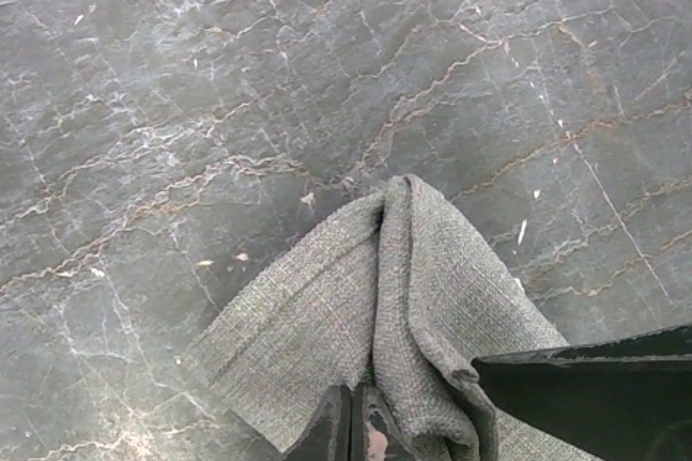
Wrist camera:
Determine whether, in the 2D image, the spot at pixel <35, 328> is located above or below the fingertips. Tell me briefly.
The spot at pixel <35, 328> appears above the fingertips in the 2D image.
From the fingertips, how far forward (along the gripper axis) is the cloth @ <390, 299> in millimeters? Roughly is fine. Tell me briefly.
The cloth @ <390, 299>: 28 millimeters.
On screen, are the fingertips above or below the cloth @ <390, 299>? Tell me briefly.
The fingertips appear below the cloth @ <390, 299> in the photo.
